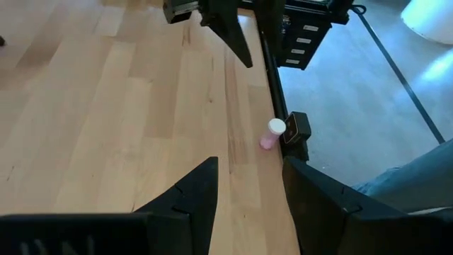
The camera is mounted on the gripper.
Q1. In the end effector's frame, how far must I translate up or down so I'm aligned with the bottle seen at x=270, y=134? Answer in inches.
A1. It's 3 inches down in the gripper's frame.

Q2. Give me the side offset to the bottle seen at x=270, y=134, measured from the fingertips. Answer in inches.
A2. Just about 2 inches right.

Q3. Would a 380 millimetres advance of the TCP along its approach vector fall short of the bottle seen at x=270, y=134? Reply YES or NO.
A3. NO

